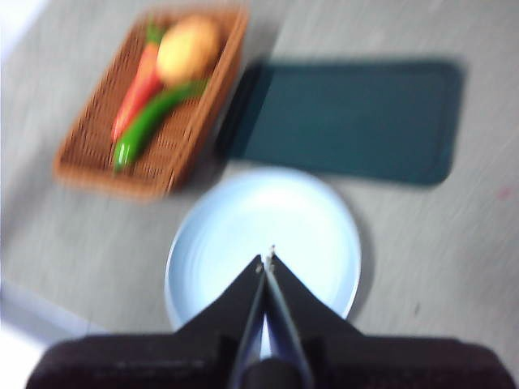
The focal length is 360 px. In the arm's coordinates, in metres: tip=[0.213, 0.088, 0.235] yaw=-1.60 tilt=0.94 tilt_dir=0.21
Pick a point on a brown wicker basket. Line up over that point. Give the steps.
Brown wicker basket: at (83, 157)
Where the gripper would land: (341, 348)
Offset right in the picture ≈ -0.314 m
Offset up in the picture ≈ 0.241 m
Picture right, in the arm's axes = (cos(yaw), sin(yaw)) = (cos(-1.60), sin(-1.60)) = (-0.029, -1.000)
Picture up, in the arm's axes = (-sin(yaw), cos(yaw)) = (1.000, -0.029)
Move = offset right * picture right + offset up * picture up = -0.314 * (-0.029, -1.000) + 0.241 * (1.000, -0.029) = (0.250, 0.307) m
Target = tip + move = (0.213, 0.088) + (0.250, 0.307) = (0.463, 0.395) m
Distance to move = sqrt(0.250^2 + 0.307^2) = 0.396 m
Lined up before the move (within 0.02 m)? 0.396 >= 0.02, so no
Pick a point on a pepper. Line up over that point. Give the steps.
Pepper: at (135, 137)
Where the gripper would land: (341, 348)
Offset right in the picture ≈ -0.236 m
Offset up in the picture ≈ 0.256 m
Picture right, in the arm's axes = (cos(yaw), sin(yaw)) = (cos(-1.60), sin(-1.60)) = (-0.029, -1.000)
Picture up, in the arm's axes = (-sin(yaw), cos(yaw)) = (1.000, -0.029)
Move = offset right * picture right + offset up * picture up = -0.236 * (-0.029, -1.000) + 0.256 * (1.000, -0.029) = (0.263, 0.229) m
Target = tip + move = (0.213, 0.088) + (0.263, 0.229) = (0.476, 0.317) m
Distance to move = sqrt(0.263^2 + 0.229^2) = 0.349 m
Lined up before the move (within 0.02 m)? 0.349 >= 0.02, so no
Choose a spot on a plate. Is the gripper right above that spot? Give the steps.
Plate: at (280, 207)
Where the gripper would land: (341, 348)
Offset right in the picture ≈ -0.051 m
Offset up in the picture ≈ 0.142 m
Picture right, in the arm's axes = (cos(yaw), sin(yaw)) = (cos(-1.60), sin(-1.60)) = (-0.029, -1.000)
Picture up, in the arm's axes = (-sin(yaw), cos(yaw)) = (1.000, -0.029)
Move = offset right * picture right + offset up * picture up = -0.051 * (-0.029, -1.000) + 0.142 * (1.000, -0.029) = (0.143, 0.047) m
Target = tip + move = (0.213, 0.088) + (0.143, 0.047) = (0.356, 0.135) m
Distance to move = sqrt(0.143^2 + 0.047^2) = 0.151 m
Lined up (within 0.02 m)? 0.151 >= 0.02, so no
